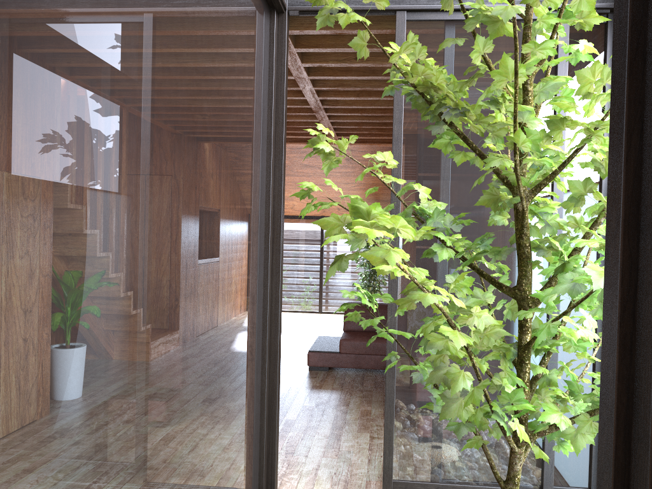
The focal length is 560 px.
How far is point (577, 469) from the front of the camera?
260cm

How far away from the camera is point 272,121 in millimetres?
2581

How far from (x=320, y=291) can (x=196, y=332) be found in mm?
7328

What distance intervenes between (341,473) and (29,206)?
2.46 m

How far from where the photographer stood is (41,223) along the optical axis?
2.99 ft

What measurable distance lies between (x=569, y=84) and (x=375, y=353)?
3118mm

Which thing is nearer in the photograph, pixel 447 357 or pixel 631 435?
pixel 631 435

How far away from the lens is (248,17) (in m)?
2.20

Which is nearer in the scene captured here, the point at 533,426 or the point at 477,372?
the point at 477,372

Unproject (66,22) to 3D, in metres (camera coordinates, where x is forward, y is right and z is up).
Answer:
(0.97, -0.46, 0.39)

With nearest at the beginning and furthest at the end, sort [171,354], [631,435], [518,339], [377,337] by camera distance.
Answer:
[631,435] < [171,354] < [518,339] < [377,337]

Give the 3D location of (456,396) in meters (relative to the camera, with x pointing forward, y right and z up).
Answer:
(1.40, 0.30, -0.37)

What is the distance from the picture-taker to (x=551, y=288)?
4.56 ft

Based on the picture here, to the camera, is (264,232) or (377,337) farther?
(377,337)

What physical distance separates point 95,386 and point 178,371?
46 cm

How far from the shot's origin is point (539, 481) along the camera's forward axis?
8.45 ft

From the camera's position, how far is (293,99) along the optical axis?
438cm

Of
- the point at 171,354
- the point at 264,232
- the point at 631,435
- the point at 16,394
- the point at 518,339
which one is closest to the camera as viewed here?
the point at 631,435

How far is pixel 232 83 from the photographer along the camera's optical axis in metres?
1.99

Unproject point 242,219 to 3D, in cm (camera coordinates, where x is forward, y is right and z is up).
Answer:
(220, -36, 11)

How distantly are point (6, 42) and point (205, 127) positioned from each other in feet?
2.98

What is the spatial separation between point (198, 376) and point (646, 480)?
140 centimetres

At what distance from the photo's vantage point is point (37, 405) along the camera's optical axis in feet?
3.01
